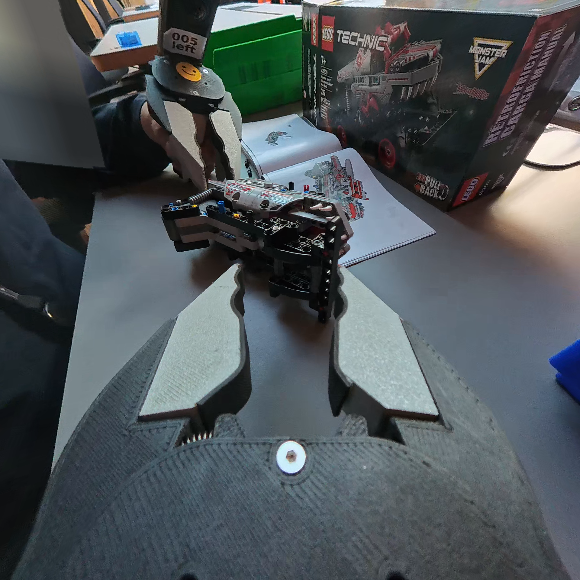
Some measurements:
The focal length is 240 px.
Q1. Report the depth value at the point at x=277, y=329. [meters]
A1. approx. 0.196 m

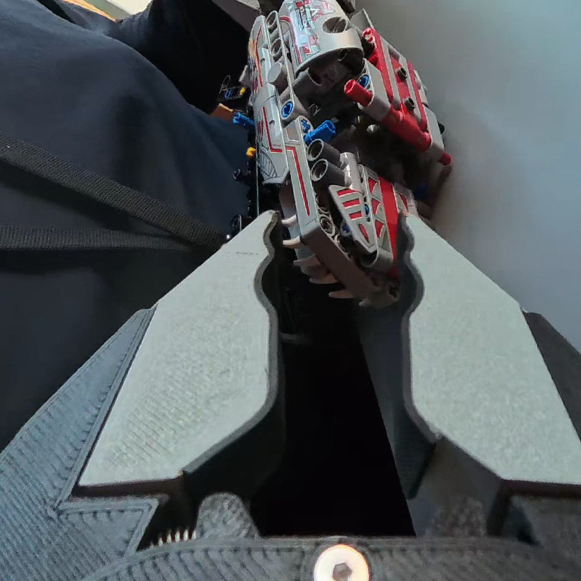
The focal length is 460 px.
Q2. Report the depth value at the point at x=542, y=87. [meters]
A2. approx. 0.145 m

